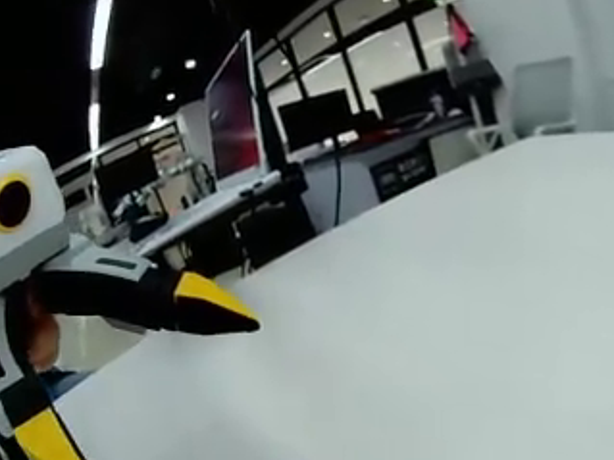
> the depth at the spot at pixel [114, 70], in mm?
3858 millimetres
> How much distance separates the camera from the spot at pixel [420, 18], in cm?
338.3 centimetres
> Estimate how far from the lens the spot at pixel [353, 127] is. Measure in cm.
265.3 centimetres
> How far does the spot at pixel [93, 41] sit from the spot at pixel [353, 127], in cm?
231.2 centimetres
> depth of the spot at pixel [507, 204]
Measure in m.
0.485 metres
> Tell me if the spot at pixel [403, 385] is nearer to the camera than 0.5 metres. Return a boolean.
true
